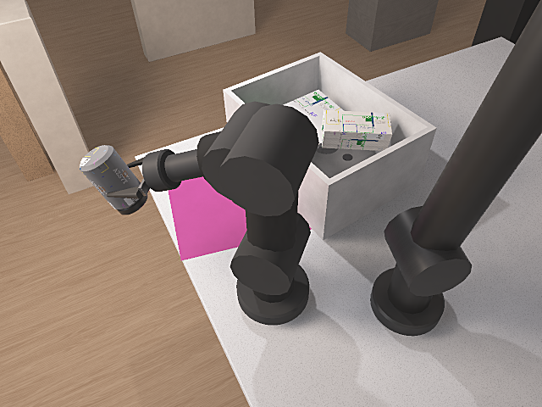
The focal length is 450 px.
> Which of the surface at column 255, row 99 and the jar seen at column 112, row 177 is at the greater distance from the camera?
surface at column 255, row 99
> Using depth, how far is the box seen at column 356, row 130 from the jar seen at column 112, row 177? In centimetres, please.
52.9
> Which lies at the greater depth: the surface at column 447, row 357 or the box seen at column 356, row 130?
box seen at column 356, row 130
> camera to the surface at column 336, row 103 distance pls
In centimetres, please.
121.1
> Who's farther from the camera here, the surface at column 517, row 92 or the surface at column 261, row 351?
surface at column 261, row 351
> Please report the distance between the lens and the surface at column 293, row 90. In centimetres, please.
120.6
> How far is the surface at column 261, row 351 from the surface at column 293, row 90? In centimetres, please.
69.6
